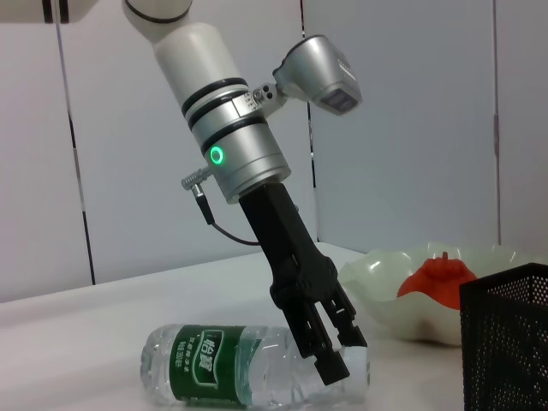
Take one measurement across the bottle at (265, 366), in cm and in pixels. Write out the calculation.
Physical span ≈ 17.5 cm
Opposite edges: (141, 364), (368, 368)
Span in pixels = √((368 − 141)² + (368 − 364)²) = 227 px
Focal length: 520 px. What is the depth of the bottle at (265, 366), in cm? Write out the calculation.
Distance from the camera = focal length × physical span ÷ span in pixels = 520 × 17.5 ÷ 227 = 40.1 cm
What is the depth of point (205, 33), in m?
0.374
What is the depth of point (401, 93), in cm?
73.1
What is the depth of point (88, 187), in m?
0.822
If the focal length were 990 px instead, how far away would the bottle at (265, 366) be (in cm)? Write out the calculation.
Distance from the camera = focal length × physical span ÷ span in pixels = 990 × 17.5 ÷ 227 = 76.3 cm
